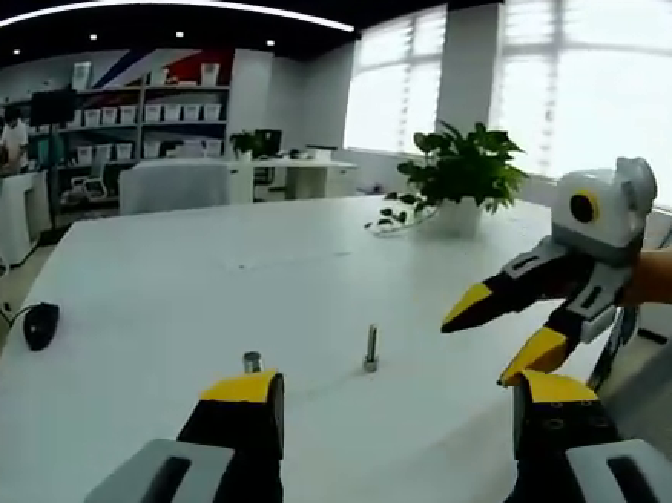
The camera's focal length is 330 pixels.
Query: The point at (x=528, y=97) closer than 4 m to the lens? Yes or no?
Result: yes
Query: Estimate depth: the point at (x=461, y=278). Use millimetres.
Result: About 654 mm.
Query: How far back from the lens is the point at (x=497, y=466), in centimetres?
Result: Maybe 22.1 cm.
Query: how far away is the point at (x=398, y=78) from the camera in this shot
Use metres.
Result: It's 3.539 m away.
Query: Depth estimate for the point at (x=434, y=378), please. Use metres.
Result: Depth: 0.354 m.
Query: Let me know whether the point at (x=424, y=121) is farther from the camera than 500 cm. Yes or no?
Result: no
